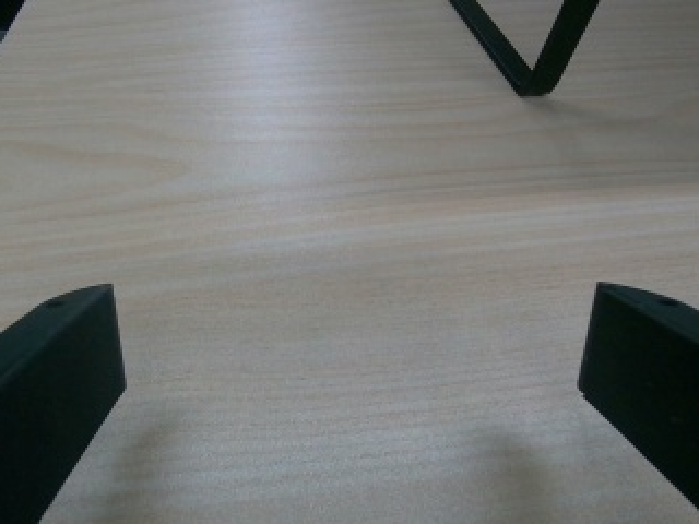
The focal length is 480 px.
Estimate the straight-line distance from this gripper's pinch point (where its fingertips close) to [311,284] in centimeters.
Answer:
2.2

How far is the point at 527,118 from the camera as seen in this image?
0.633ft

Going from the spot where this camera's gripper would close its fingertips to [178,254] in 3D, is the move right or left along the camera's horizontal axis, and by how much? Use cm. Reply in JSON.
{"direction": "left", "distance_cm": 5.0}

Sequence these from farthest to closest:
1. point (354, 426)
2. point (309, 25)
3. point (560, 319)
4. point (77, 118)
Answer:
point (309, 25)
point (77, 118)
point (560, 319)
point (354, 426)

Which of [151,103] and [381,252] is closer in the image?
[381,252]

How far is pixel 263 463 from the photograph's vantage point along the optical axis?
10.3 cm

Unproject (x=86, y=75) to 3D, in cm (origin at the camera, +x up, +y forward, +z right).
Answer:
(7.7, 18.6, -10.8)

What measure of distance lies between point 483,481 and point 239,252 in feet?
0.282

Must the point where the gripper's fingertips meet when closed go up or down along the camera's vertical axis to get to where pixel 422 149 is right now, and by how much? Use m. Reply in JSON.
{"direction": "up", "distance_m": 0.048}

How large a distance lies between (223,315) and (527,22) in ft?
0.693

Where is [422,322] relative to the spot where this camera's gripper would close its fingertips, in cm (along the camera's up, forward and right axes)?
(-0.9, 1.6, 1.9)

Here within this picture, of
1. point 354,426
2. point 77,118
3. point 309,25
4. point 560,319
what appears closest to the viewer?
point 354,426

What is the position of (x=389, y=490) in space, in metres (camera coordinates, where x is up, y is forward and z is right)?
(-0.049, 0.102, 0.008)

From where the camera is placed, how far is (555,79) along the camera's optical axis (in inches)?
7.57

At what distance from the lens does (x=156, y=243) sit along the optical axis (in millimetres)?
136

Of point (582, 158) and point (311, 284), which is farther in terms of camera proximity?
point (582, 158)

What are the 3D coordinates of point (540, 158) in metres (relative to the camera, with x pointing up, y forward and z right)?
(0.038, 0.179, 0.069)

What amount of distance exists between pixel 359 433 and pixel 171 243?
76 millimetres

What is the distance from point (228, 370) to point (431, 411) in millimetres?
50

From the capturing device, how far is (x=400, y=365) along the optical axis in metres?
0.121

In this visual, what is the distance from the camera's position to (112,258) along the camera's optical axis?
0.431ft

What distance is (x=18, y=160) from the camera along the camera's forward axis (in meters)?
0.152

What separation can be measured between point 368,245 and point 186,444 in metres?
0.074

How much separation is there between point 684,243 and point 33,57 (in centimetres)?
25.6

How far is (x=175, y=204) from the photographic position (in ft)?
0.481

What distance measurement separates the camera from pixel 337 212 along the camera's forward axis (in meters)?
0.151

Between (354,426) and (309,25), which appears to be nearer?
(354,426)
